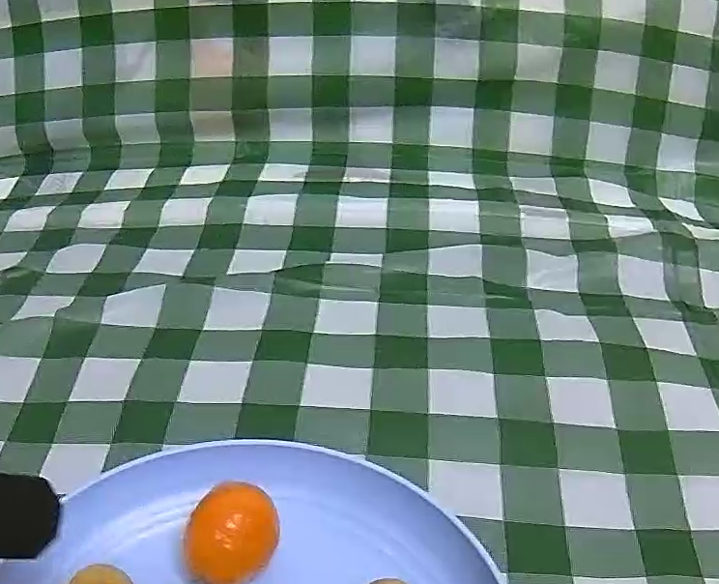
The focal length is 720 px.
**Question:** How much farther away does point column 295, row 3 sit than the orange located at column 231, row 533?
A. 0.989 meters
B. 0.144 meters
C. 0.274 meters
D. 0.520 meters
**Answer:** C.

**Question:** Which object, point column 697, row 64 or the checked cloth located at column 630, row 397, has more distance to the camera?
A. the checked cloth located at column 630, row 397
B. point column 697, row 64
**Answer:** B.

**Question:** Need depth of point column 559, row 431 from the camera.
A. 0.338 meters
B. 0.671 meters
C. 0.240 meters
D. 0.476 meters
**Answer:** A.

**Question:** What's the camera's distance to point column 161, row 161?
A. 0.572 meters
B. 0.384 meters
C. 0.174 meters
D. 0.258 meters
**Answer:** A.

**Question:** Please estimate how far the checked cloth located at column 630, row 397 lies from the orange located at column 231, row 533.
A. 0.133 meters
B. 0.220 meters
C. 0.605 meters
D. 0.365 meters
**Answer:** B.

**Question:** So how far away from us is point column 554, row 236 in this picture?
A. 0.475 meters
B. 0.888 meters
**Answer:** A.

**Question:** Tell me how far into the scene point column 602, row 307 sits, measured from the camera.
A. 0.419 meters
B. 0.198 meters
C. 0.093 meters
**Answer:** A.

**Question:** How far into the scene is point column 649, row 159, counting from the camera?
A. 0.291 meters
B. 0.554 meters
**Answer:** B.

